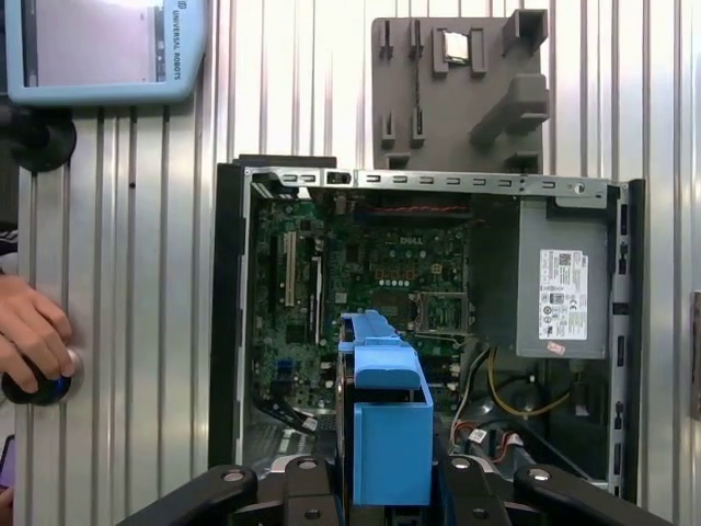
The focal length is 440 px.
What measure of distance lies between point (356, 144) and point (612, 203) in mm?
289

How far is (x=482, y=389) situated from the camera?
522 mm

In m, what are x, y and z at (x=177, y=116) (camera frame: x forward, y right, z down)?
(0.532, -0.209, -0.186)

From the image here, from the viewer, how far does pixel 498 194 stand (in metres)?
0.368

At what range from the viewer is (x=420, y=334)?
509 millimetres

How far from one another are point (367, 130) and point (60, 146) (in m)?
0.373

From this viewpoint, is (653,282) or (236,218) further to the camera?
(653,282)

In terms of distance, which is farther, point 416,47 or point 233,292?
point 416,47

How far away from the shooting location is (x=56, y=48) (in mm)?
499

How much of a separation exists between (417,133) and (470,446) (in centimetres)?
35.3

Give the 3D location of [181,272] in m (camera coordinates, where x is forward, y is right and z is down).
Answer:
(0.529, -0.203, 0.005)

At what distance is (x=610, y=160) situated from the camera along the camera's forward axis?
1.771ft

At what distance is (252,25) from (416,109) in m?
0.231

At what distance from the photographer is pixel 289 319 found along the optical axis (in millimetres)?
511

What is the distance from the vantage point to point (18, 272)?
0.525 meters

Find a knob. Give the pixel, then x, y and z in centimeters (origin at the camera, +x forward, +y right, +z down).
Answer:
[43,384], at (48.0, -34.0, 13.0)

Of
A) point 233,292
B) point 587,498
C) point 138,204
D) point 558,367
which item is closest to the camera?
point 587,498

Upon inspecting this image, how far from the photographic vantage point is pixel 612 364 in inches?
14.42
